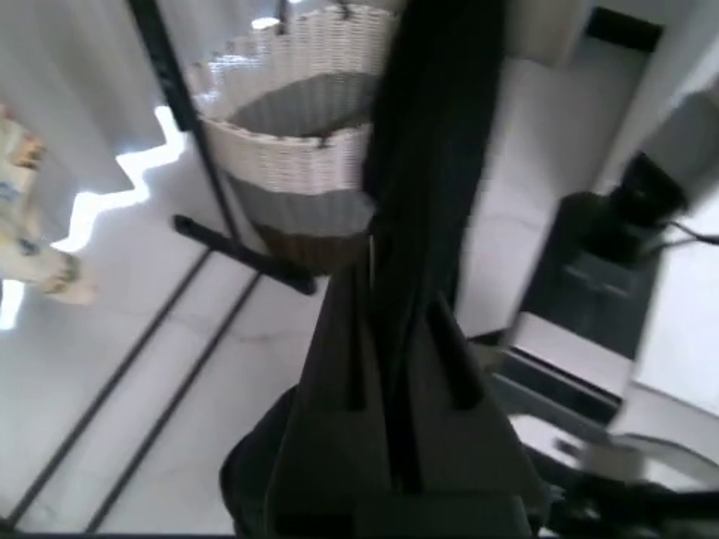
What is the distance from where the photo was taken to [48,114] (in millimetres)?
1237

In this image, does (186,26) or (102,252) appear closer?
(102,252)

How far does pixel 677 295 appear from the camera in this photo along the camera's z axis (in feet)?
3.863

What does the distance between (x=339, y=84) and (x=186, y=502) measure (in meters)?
0.932

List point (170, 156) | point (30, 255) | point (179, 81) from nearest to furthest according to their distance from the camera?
point (30, 255) → point (179, 81) → point (170, 156)

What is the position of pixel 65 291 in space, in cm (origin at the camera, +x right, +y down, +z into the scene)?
(-28.7, 2.1, 46.0)

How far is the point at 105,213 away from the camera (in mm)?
1247

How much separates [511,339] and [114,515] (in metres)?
0.819

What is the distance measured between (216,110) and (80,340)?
60.4cm

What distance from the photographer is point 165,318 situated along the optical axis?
1110 mm

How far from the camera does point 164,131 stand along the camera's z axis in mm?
1393

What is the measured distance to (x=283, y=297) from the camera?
114.7 centimetres

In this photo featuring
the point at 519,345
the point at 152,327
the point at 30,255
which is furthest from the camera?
the point at 152,327

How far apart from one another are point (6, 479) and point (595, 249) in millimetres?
1139

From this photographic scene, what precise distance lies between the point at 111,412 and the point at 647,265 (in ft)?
3.309

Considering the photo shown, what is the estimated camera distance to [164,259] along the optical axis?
1.185 m

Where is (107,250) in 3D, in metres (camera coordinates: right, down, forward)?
(-0.633, -0.046, 1.191)

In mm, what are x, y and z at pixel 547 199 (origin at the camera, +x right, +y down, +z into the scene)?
(494, -184, 1324)

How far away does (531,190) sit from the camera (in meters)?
1.338

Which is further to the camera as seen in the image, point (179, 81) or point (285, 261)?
point (285, 261)

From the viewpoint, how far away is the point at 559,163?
138.9 centimetres

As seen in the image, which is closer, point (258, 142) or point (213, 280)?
point (258, 142)

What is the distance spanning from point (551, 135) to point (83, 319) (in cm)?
134.2
